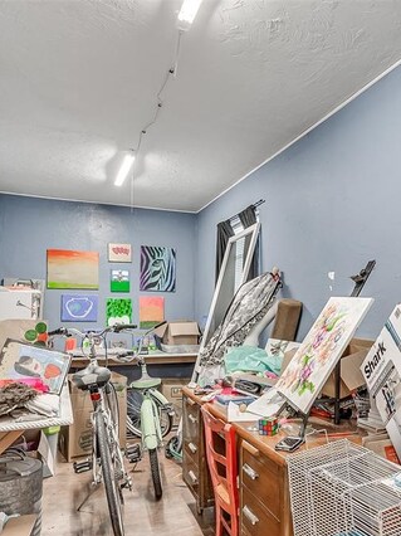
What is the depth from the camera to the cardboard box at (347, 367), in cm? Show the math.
Opposite edges: (369, 339), (333, 398)
Actual size across the line of sight ≈ 34.2 cm
Size in the image = sqrt((369 - 333)^2 + (398 - 339)^2) = 69 px
Focal length ≈ 390 px
Depth = focal length * actual size / size in the image = 390 * 34.2 / 69 = 193.3 cm
